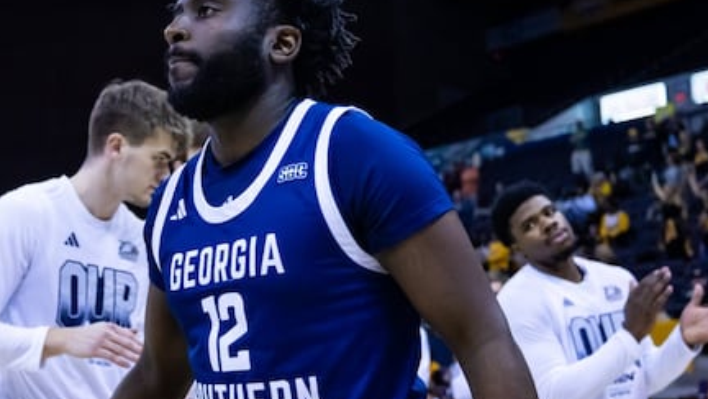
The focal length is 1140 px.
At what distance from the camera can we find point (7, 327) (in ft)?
9.99

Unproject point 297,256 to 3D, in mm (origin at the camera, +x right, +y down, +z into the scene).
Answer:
(-90, 91, 1806)

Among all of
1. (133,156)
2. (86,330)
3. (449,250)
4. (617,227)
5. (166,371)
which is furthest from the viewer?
(617,227)

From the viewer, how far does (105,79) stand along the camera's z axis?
22.7 m

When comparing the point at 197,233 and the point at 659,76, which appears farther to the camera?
the point at 659,76

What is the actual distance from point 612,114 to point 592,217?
557 cm

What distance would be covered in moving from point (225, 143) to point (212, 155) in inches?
2.8

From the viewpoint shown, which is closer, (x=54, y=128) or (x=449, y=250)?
(x=449, y=250)

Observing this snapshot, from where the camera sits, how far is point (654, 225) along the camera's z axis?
15796 millimetres

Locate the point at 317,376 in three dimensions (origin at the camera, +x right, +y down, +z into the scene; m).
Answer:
(-0.06, 0.28, 1.81)

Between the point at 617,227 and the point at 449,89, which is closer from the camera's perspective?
the point at 617,227

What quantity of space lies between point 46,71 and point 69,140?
1.60m

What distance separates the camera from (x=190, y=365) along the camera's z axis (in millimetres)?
2092

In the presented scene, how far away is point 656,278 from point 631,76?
775 inches

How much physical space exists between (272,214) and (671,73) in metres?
20.5

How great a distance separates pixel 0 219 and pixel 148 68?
19.9 m

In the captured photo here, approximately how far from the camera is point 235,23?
202cm

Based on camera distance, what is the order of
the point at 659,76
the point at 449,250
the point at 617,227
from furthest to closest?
the point at 659,76 > the point at 617,227 > the point at 449,250

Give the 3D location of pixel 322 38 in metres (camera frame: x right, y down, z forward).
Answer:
(-0.06, -0.30, 2.15)

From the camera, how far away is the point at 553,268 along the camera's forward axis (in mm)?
4294

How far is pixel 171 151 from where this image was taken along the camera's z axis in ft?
11.9

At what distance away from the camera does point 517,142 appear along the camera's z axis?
66.0ft

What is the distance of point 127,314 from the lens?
353 centimetres
